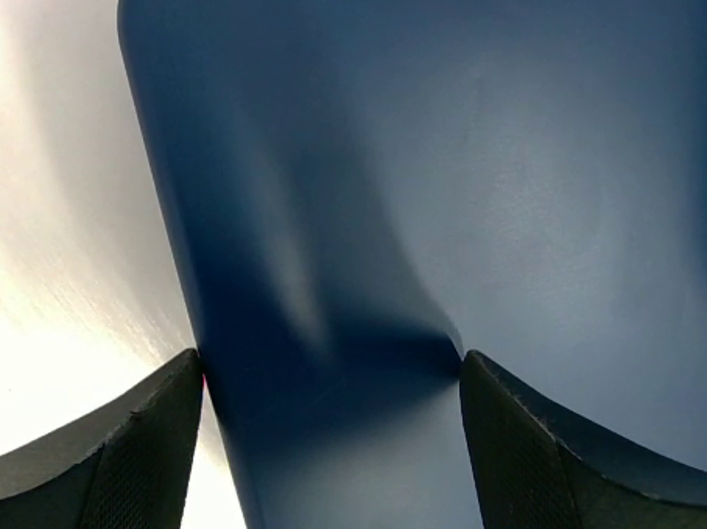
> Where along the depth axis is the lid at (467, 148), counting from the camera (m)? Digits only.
0.140
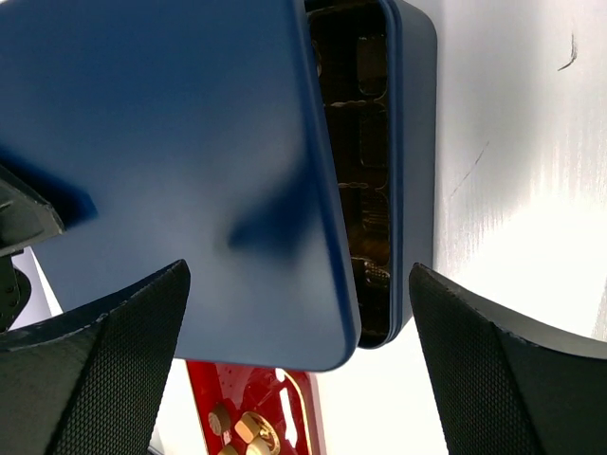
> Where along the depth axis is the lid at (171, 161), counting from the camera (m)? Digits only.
0.150
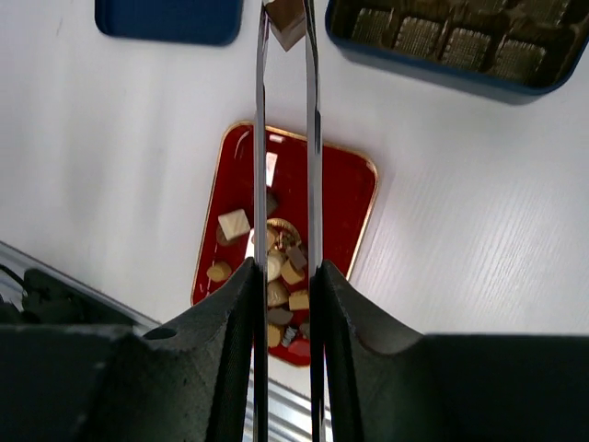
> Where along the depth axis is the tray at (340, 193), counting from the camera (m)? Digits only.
0.359
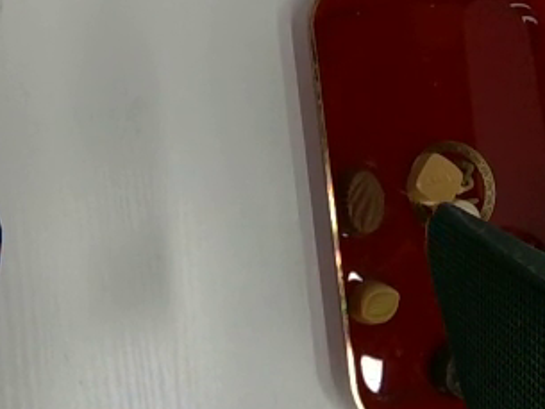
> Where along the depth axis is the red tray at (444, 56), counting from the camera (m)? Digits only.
0.403
